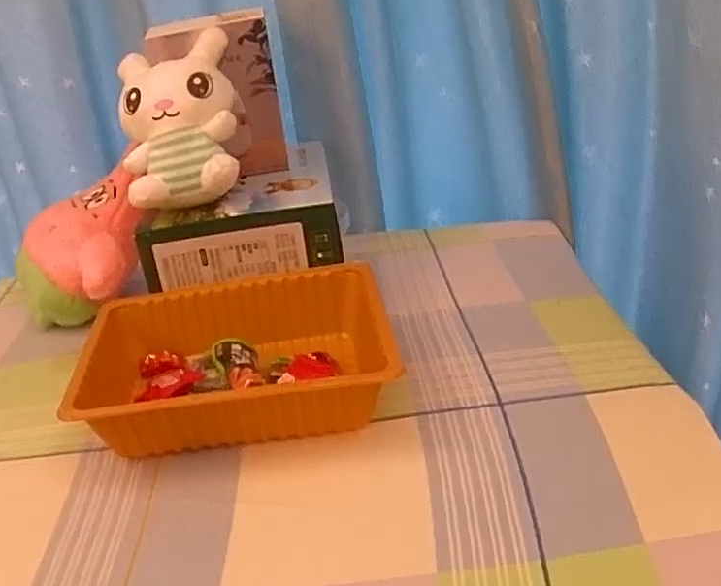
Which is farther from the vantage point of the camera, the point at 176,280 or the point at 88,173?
the point at 88,173

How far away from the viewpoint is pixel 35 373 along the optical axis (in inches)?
28.97

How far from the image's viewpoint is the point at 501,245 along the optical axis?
0.90 m

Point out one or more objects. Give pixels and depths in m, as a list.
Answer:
- orange plastic tray [239, 417]: 0.560 m
- green box [241, 247]: 0.729 m
- pink star plush [76, 252]: 0.779 m
- white bunny plush [178, 121]: 0.713 m

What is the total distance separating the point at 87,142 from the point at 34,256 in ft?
1.19

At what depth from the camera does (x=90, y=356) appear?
617 millimetres

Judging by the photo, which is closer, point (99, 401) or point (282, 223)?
point (99, 401)

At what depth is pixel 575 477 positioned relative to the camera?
0.52 metres

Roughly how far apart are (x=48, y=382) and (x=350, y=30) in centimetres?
57.0

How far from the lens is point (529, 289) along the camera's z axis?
792 mm

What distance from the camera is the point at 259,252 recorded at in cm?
73.3

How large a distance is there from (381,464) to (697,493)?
24.9cm

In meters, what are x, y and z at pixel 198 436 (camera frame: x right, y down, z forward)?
(-0.131, 0.115, 0.572)

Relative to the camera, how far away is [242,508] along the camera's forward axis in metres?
0.53

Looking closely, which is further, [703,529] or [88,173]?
[88,173]

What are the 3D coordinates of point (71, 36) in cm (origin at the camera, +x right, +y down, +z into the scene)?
(-42.9, -41.9, 102.2)

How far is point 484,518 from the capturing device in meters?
0.49

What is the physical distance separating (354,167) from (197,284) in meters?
0.33
